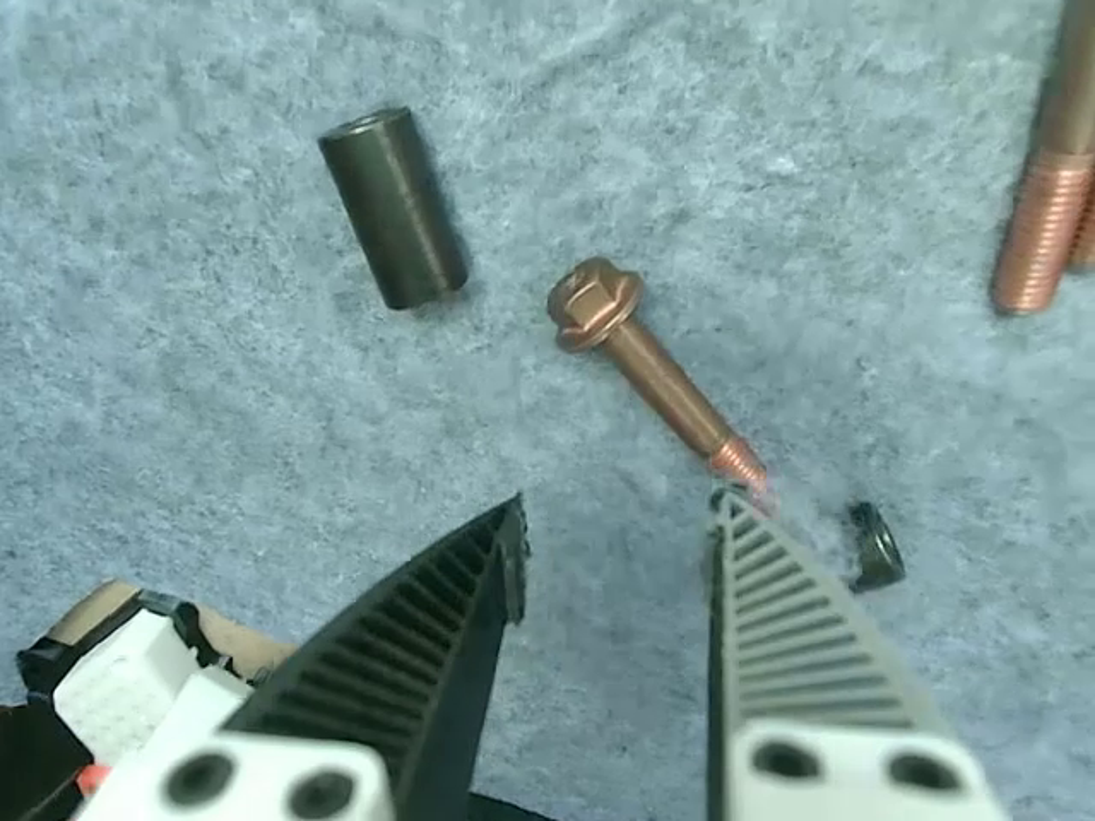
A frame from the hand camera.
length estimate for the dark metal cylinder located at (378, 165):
3.4 cm
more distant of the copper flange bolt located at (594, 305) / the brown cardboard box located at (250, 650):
the brown cardboard box
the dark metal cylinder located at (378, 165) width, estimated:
1.7 cm
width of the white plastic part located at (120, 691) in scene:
3.1 cm
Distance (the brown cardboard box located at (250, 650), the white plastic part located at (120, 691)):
4.2 cm
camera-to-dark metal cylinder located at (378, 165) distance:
13.7 cm
